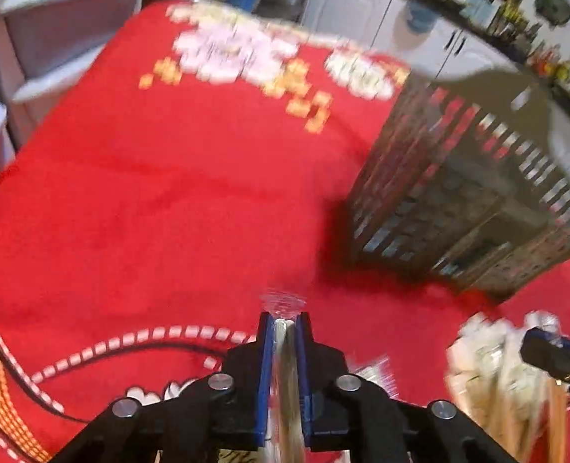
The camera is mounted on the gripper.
[request] Need the camera-distance difference: pixel (442, 283) minus pixel (459, 188).
[reply] 7.4 centimeters.
[request] Length of the straight line joining pixel (514, 419) and pixel (464, 63)?
[reply] 178.2 centimeters.
[request] What's the z-distance of pixel (172, 361) from the camera?
[reply] 14.5 centimeters.
